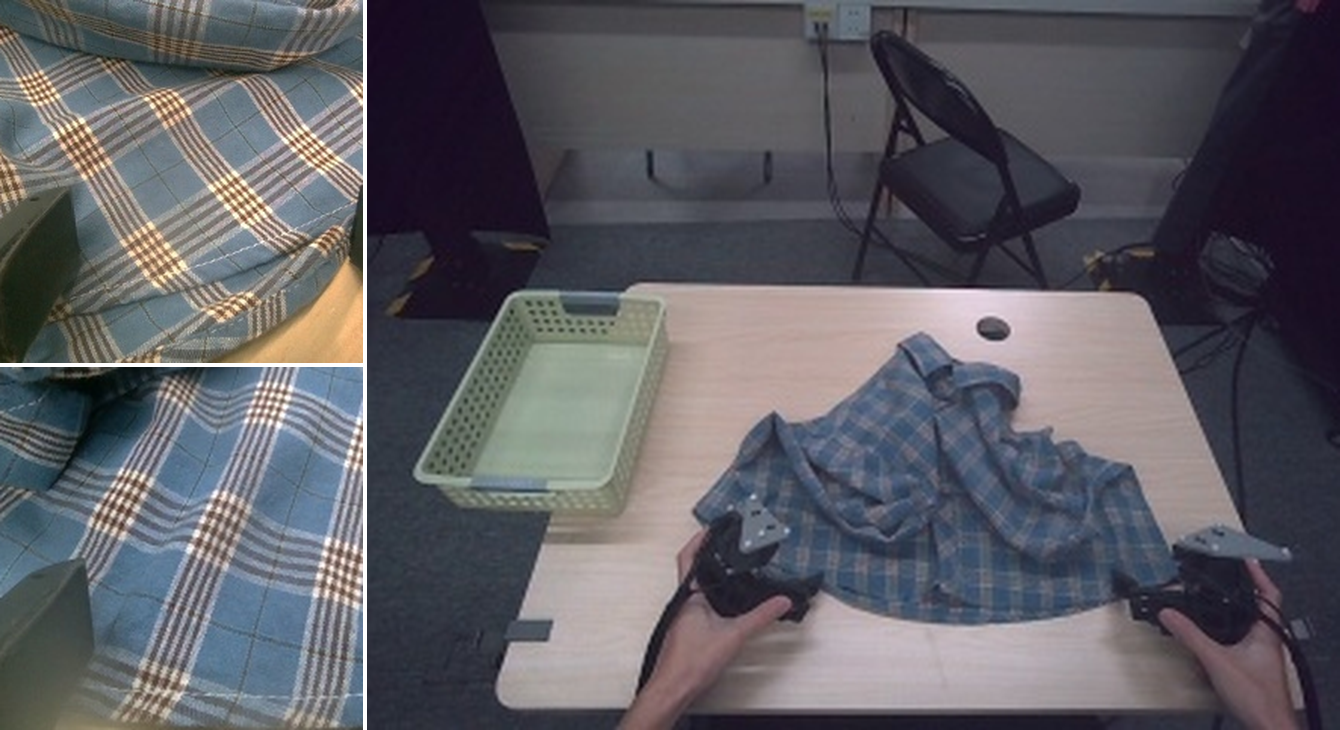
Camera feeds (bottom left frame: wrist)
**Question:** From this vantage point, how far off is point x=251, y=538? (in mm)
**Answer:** 124 millimeters from the camera.

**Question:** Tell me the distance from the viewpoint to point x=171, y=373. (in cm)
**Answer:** The depth is 15.6 centimeters.

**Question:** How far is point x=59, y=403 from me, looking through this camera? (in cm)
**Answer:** Maybe 14.6 centimeters.

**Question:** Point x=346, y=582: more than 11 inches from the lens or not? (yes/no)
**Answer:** no

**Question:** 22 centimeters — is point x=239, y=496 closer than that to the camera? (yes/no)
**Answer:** yes

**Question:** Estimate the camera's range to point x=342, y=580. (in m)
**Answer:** The depth is 0.115 meters.

